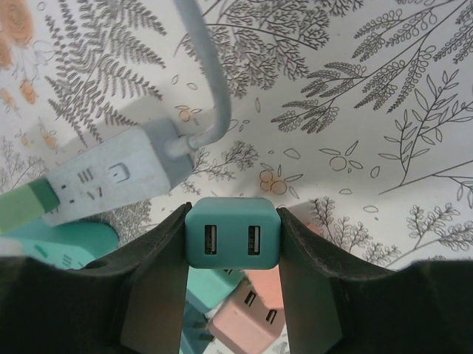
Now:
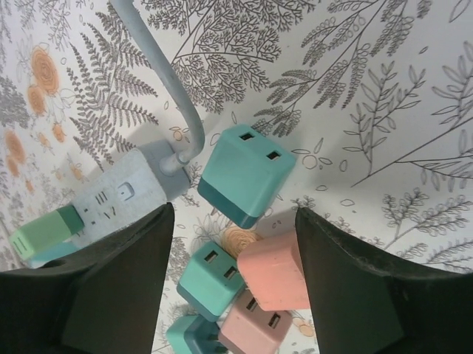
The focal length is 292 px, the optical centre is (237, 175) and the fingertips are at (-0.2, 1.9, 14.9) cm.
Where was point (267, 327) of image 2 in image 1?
[264, 322]
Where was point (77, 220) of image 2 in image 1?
[51, 197]
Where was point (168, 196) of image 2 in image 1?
[171, 184]
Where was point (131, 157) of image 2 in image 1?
[131, 136]
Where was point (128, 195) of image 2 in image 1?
[122, 177]
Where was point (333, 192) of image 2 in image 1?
[358, 197]
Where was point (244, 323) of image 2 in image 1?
[242, 317]
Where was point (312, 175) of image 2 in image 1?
[338, 178]
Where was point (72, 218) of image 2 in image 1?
[46, 194]
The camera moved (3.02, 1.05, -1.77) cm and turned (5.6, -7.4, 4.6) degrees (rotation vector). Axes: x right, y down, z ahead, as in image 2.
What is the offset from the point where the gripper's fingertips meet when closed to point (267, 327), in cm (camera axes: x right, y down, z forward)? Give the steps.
Same point in image 1: (264, 322)
Lens distortion: small
With the camera's turn undone = (264, 322) rotated by (-5.6, 7.4, -4.6) degrees = (319, 359)
Parallax in x = 319 - 267 = 52 px
Pixels from centre = 319 - 237 = 82 px
Depth = (focal length * move right - pixels from centre * move ahead) / parallax = (292 * 3.02 - 82 * (-1.77)) / 52 = (881.84 - (-145.14)) / 52 = 1026.98 / 52 = 19.7 cm
Right of the camera = (x - centre x) * depth / focal length = (267 - 237) * 19.7 / 292 = 2.0 cm
Down from the camera = (y - centre y) * depth / focal length = (327 - 175) * 19.7 / 292 = 10.3 cm
From the fingertips = (right, down, depth) - fingertips = (2.0, 10.3, 19.7) - (-0.2, 1.9, 14.9) = (2.2, 8.4, 4.8) cm
Between the fingers? no
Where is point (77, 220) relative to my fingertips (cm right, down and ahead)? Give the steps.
Same point in image 1: (51, 197)
Lens distortion: small
With the camera's turn undone = (51, 197) rotated by (-5.6, 7.4, -4.6) degrees = (101, 236)
Parallax in x = 101 - 77 = 24 px
Pixels from centre = 101 - 237 = -136 px
Depth = (focal length * move right - pixels from centre * move ahead) / parallax = (292 * 3.02 - (-136) * (-1.77)) / 24 = (881.84 - 240.72) / 24 = 641.12 / 24 = 26.7 cm
Right of the camera: about -14.9 cm
Down from the camera: about 4.2 cm
From the fingertips = (right, down, depth) - fingertips = (-14.9, 4.2, 26.7) - (-0.2, 1.9, 14.9) = (-14.7, 2.3, 11.8) cm
Between the fingers? no
